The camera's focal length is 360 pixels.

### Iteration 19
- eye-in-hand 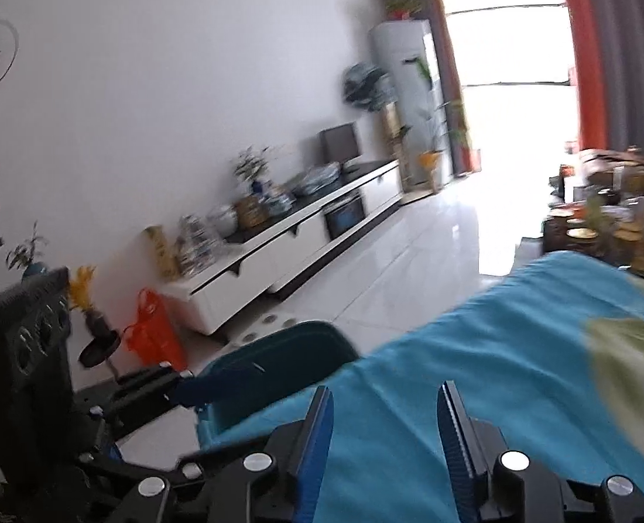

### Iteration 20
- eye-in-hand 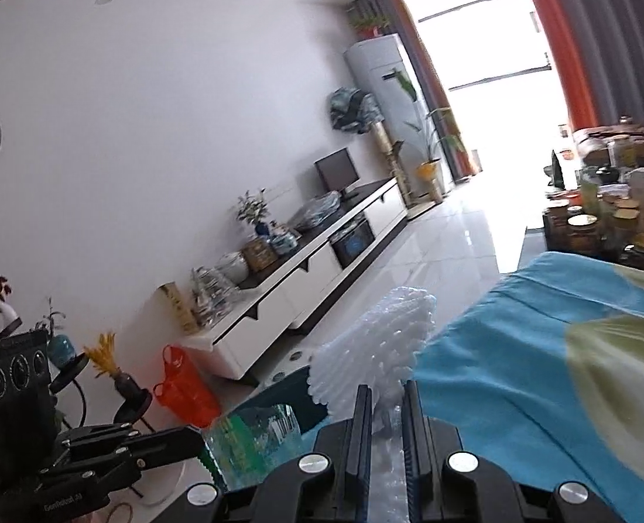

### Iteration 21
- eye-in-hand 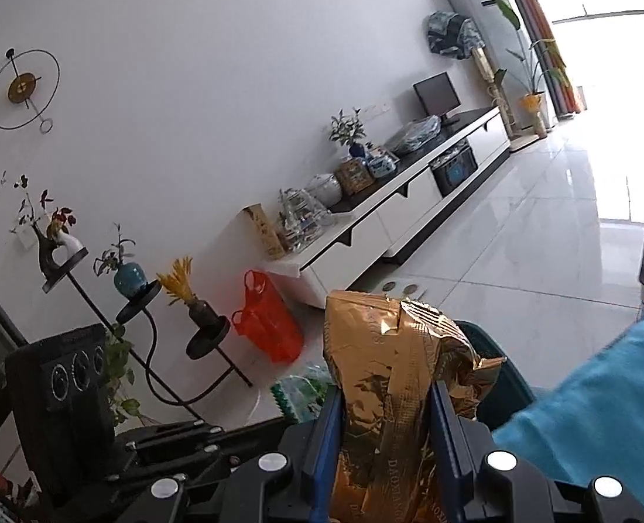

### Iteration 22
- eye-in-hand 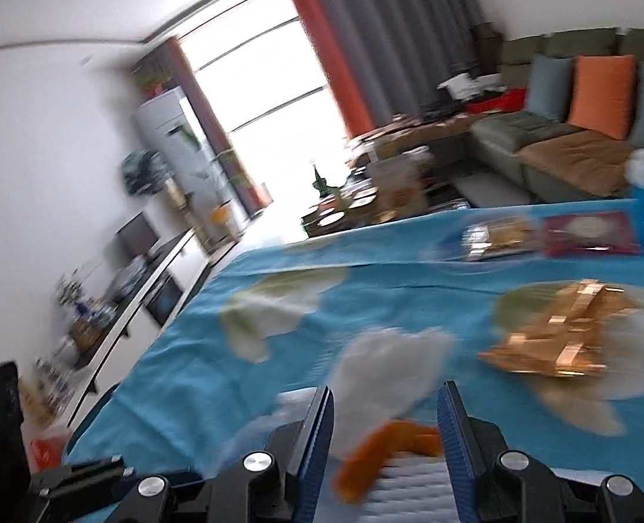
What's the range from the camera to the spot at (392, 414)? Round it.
around 0.2 m

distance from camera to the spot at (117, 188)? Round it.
around 2.7 m

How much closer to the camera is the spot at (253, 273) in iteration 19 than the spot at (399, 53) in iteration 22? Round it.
1.3 m

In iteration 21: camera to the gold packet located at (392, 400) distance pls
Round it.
around 0.1 m

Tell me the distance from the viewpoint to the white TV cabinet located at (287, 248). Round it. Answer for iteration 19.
around 2.0 m

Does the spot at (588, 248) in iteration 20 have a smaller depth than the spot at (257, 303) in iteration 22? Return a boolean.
false

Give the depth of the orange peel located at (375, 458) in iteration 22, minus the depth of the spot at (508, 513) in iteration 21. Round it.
0.1 m

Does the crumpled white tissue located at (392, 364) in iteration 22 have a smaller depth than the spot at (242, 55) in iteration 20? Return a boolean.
true

